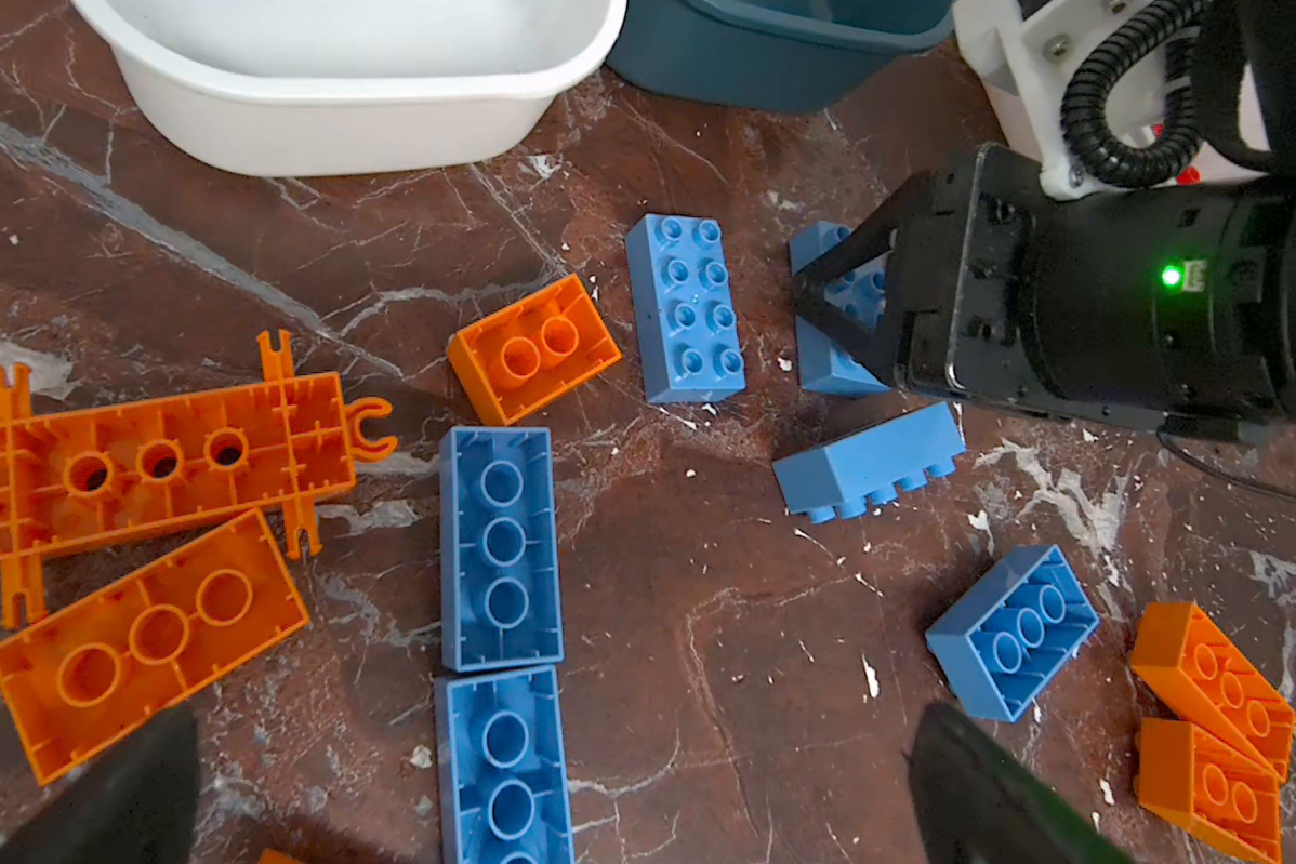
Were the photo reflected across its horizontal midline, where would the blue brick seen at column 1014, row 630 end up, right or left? Right.
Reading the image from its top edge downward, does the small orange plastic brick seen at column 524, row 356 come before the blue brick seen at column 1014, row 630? Yes.
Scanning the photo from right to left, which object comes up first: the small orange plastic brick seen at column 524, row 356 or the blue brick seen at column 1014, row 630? The blue brick.
